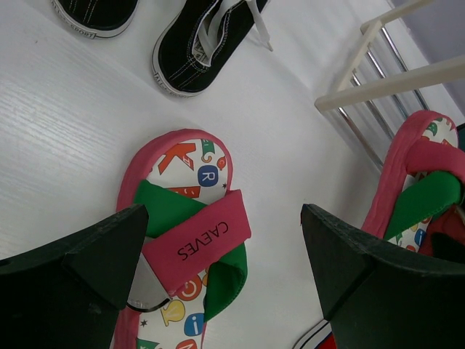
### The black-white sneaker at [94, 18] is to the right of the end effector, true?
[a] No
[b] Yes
[a]

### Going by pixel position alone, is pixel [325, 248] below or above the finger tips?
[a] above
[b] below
[b]

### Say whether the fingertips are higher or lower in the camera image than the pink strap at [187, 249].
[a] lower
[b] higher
[b]

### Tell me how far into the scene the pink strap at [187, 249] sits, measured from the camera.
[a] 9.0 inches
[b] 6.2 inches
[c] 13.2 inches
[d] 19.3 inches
[a]

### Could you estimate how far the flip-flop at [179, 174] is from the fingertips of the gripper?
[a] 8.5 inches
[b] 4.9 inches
[b]

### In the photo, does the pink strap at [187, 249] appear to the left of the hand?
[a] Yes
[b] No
[a]

